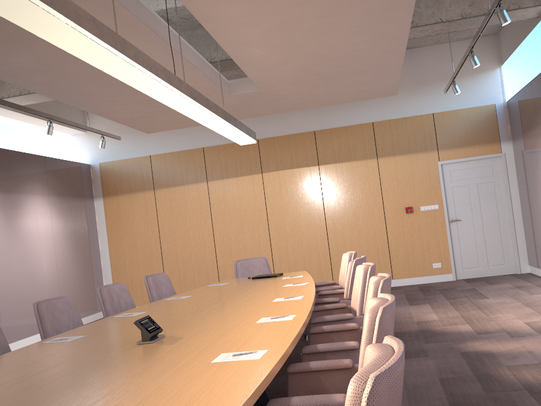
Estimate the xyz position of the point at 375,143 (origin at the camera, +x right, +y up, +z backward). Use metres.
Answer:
(1.93, 1.10, -10.21)

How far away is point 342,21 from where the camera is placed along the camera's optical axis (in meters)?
5.01

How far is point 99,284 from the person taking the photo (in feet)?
35.9

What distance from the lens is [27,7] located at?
245 centimetres

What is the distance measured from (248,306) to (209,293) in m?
1.43

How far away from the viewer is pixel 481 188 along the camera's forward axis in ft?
32.4

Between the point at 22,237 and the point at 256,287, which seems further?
the point at 22,237

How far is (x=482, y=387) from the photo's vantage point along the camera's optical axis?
3956mm

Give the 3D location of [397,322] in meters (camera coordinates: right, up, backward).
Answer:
(1.54, -1.46, -6.71)

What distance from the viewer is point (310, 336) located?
373 centimetres

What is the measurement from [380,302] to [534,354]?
2.93 meters

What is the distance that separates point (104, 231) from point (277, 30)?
7251 mm

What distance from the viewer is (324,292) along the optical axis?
5.62m

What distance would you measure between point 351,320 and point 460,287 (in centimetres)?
553

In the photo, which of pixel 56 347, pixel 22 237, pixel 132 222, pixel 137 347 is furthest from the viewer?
pixel 132 222

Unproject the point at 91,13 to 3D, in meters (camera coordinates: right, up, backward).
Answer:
(-1.34, 1.43, -4.25)

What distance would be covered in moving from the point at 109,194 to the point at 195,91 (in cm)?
704

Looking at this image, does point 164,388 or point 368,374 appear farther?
point 164,388

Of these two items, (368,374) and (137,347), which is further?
(137,347)

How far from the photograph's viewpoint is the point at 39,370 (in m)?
2.84

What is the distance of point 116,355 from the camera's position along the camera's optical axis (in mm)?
2982

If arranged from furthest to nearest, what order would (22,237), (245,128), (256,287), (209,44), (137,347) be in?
(22,237) → (209,44) → (245,128) → (256,287) → (137,347)

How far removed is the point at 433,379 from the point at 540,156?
5.27 m
